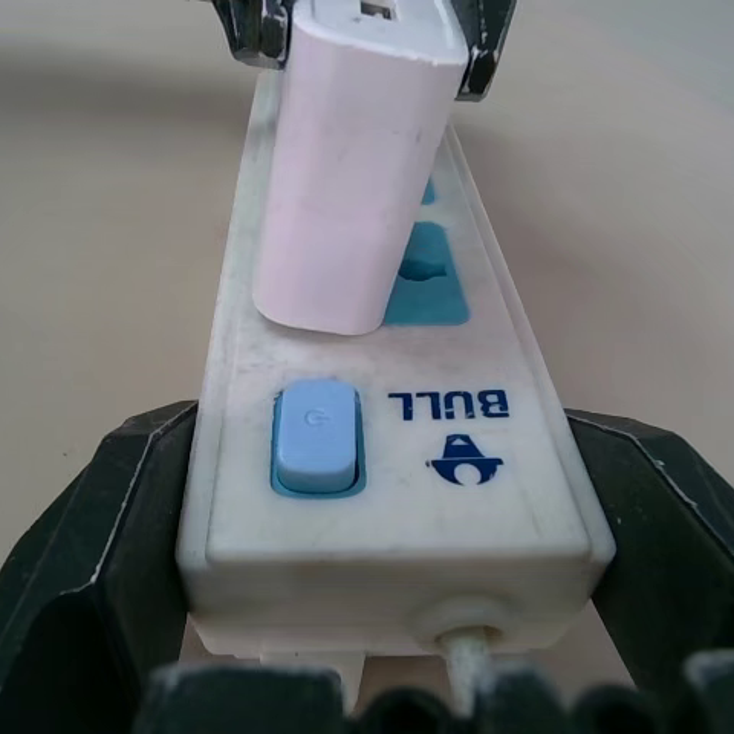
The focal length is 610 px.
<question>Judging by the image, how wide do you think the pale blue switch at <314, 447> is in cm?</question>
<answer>1.1</answer>
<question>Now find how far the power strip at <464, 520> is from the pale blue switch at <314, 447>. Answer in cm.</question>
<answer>2.1</answer>
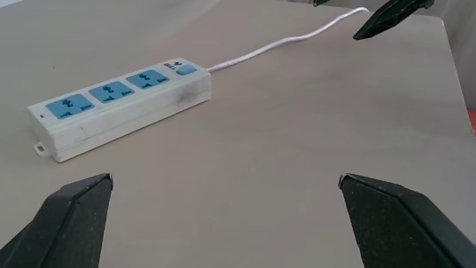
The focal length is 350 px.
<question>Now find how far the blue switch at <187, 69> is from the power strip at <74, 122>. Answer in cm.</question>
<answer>13.1</answer>
